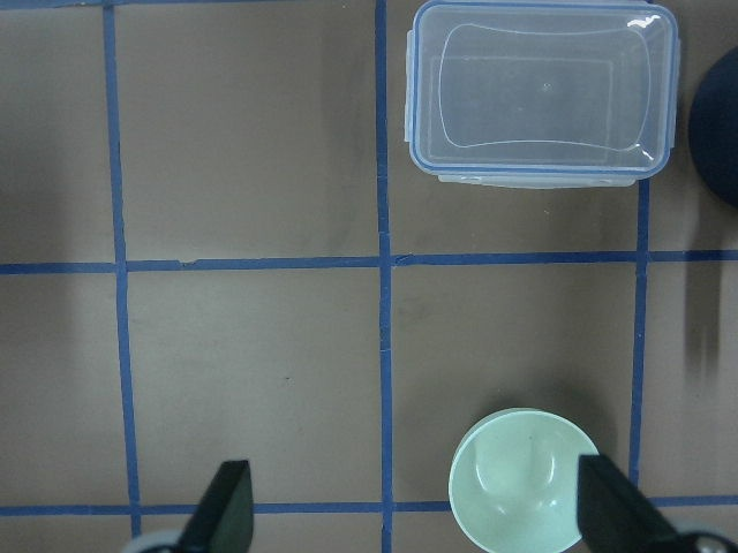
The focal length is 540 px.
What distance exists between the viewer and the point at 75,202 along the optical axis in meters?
0.491

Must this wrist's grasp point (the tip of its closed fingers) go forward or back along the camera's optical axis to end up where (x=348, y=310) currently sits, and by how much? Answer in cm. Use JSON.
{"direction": "forward", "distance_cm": 34.0}

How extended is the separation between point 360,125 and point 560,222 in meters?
0.203

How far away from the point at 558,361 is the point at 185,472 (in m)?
0.371

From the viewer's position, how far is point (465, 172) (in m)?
0.415

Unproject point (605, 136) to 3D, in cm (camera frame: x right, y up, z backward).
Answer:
(18.4, 11.0, -42.0)

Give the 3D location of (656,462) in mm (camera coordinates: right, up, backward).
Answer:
(273, -178, -511)

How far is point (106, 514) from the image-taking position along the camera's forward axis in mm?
520

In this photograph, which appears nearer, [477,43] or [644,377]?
[477,43]

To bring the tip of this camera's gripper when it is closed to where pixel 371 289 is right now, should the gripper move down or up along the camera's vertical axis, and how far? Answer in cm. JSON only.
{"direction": "up", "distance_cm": 4.5}

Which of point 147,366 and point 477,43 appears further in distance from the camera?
point 147,366

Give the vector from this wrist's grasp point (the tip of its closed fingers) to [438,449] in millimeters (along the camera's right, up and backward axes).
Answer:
(52, -108, -351)

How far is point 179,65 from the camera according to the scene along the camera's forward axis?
1.573 feet

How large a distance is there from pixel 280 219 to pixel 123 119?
16.7 centimetres

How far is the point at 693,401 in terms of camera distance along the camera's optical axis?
505 mm

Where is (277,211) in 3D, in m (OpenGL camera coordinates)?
(-0.086, 0.060, -0.491)

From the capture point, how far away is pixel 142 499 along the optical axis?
1.700 ft

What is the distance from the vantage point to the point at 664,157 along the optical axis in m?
0.417

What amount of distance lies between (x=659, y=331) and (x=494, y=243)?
0.175 metres

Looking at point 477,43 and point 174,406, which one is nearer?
point 477,43

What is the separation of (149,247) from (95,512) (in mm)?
266

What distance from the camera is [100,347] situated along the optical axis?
50.3 cm

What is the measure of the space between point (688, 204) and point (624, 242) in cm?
6.7

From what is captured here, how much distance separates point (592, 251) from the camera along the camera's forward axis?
0.493m

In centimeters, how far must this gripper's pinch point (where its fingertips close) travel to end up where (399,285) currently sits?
34.1
